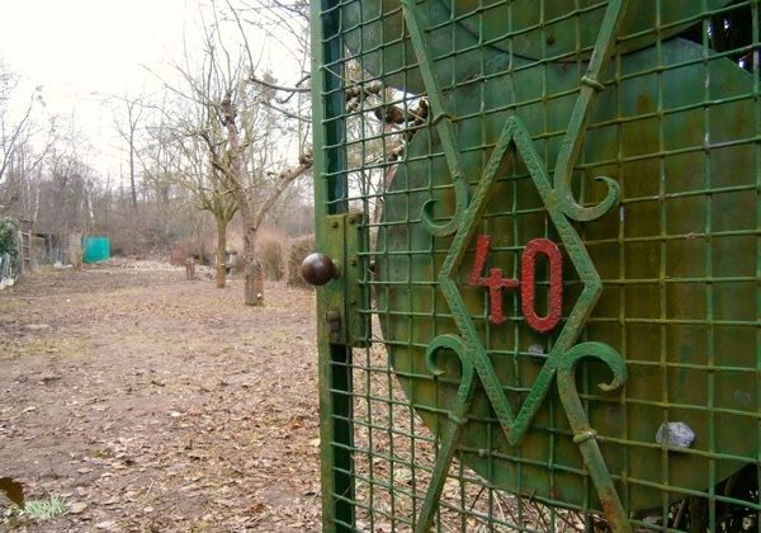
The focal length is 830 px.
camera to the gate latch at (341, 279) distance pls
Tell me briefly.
Along the camera's viewing axis, the gate latch at (341, 279) is 42.5 inches out.
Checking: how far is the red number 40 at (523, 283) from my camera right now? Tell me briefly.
From the lens, the red number 40 at (523, 283) is about 39.0 inches away.
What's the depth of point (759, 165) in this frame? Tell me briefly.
In this image, the depth of point (759, 165) is roughly 36.9 inches.
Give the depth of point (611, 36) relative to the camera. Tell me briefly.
Point (611, 36) lies at roughly 37.7 inches from the camera.
